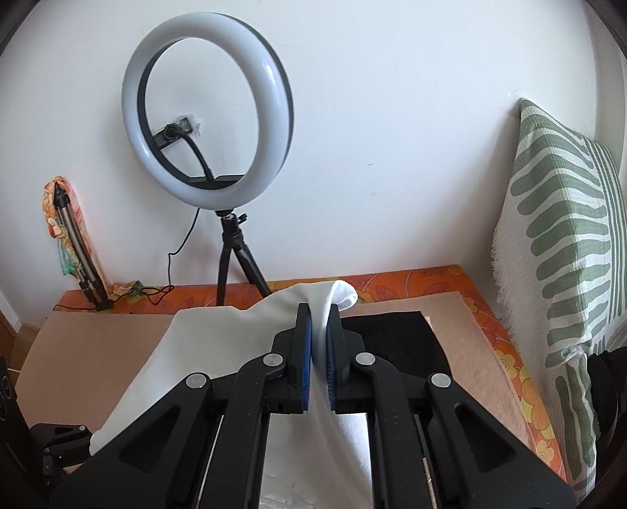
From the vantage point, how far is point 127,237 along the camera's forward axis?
0.438m

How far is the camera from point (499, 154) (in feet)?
1.246

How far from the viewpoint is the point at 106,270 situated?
48.2cm

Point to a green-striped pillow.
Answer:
[564, 252]

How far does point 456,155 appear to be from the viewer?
1.269 feet

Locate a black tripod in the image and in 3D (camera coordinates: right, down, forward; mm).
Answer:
(229, 231), at (-125, -34, 352)

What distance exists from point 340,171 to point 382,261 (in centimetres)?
22.4

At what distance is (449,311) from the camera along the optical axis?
435 mm

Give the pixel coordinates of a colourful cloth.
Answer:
(64, 238)

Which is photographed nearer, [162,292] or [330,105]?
[330,105]

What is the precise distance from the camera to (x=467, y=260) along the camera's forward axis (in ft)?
1.775

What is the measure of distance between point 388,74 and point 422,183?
211 millimetres

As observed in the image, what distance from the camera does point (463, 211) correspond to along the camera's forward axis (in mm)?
459

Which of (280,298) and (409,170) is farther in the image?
(409,170)

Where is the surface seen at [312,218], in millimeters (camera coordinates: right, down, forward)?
(-1, -67, 455)

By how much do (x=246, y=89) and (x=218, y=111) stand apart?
0.190ft

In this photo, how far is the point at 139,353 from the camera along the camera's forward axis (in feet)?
1.171

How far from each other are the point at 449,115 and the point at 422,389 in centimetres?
45.4

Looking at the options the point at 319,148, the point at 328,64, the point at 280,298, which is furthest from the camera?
the point at 319,148

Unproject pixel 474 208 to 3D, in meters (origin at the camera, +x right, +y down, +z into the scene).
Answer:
(0.355, -0.101, 0.454)

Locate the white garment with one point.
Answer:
(216, 348)
